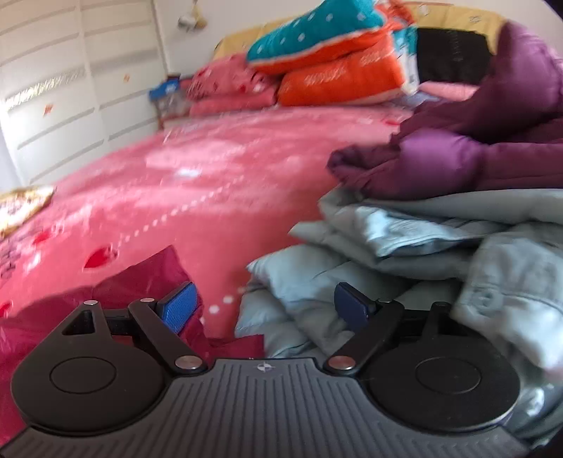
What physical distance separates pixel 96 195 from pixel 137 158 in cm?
31.2

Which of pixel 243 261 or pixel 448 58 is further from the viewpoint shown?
pixel 448 58

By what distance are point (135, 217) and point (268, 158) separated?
28.9 cm

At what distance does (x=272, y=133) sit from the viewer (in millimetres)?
710

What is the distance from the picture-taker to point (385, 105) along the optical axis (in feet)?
2.674

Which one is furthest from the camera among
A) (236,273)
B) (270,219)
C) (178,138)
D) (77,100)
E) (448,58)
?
(77,100)

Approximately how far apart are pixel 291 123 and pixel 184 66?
1.886 meters

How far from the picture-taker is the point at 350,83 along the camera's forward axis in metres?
0.784

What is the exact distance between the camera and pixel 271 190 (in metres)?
0.401

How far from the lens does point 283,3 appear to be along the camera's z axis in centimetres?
122.2

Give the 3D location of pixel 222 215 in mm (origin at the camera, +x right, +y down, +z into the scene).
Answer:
(-71, -17, 353)

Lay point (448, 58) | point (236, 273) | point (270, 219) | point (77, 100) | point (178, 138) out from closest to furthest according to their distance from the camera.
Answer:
point (236, 273)
point (270, 219)
point (448, 58)
point (178, 138)
point (77, 100)

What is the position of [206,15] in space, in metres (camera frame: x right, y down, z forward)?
(-0.558, -1.727, 1.553)

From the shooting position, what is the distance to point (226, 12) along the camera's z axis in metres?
1.462

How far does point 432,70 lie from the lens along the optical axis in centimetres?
69.3

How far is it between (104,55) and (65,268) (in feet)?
7.878

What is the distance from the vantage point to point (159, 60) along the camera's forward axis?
2.040 meters

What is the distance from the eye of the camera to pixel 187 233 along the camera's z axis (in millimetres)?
327

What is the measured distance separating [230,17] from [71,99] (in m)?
1.475

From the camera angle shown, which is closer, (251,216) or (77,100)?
(251,216)

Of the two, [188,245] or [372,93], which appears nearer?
[188,245]

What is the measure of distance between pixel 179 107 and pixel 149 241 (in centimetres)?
194.2

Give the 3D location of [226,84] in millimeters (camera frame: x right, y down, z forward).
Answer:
(-239, -714, 1148)
